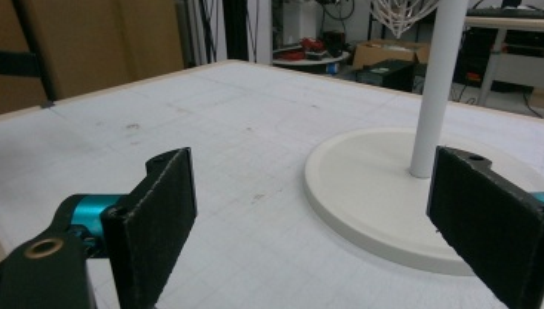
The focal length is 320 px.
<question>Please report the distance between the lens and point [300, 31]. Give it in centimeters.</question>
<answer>313.8</answer>
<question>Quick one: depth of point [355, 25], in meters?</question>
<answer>3.406</answer>
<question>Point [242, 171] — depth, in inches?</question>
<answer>12.7</answer>
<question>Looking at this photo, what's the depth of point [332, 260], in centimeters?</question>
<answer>21.8</answer>
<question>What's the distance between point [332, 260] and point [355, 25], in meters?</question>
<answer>3.600</answer>
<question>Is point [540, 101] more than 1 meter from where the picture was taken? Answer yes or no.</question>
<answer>yes</answer>
